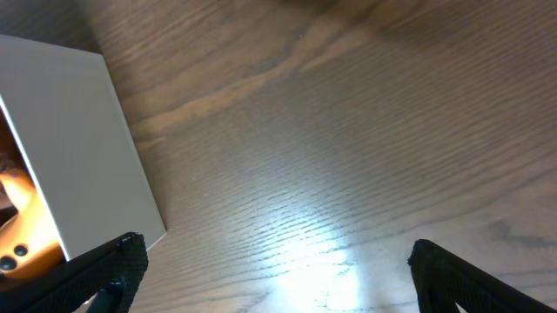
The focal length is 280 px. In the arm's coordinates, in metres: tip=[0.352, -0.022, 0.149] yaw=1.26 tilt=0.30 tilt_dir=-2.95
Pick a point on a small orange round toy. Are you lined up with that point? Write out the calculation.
Small orange round toy: pixel (31, 255)
Where the gripper would land: (303, 165)
Offset right in the picture: about -0.225 m
Offset up in the picture: about -0.073 m
Picture right, in the arm's axes = (cos(yaw), sin(yaw)) = (cos(1.26), sin(1.26)) = (0.306, 0.952)
Picture up, in the arm's axes = (-sin(yaw), cos(yaw)) = (-0.952, 0.306)
Move = offset right * picture right + offset up * picture up = -0.225 * (0.306, 0.952) + (-0.073) * (-0.952, 0.306) = (0.001, -0.237) m
Goal = tip + move = (0.352, -0.022) + (0.001, -0.237) = (0.353, -0.259) m
Distance to move = sqrt(0.001^2 + (-0.237)^2) = 0.237 m
Lined up (within 0.02 m)? 0.237 >= 0.02, so no
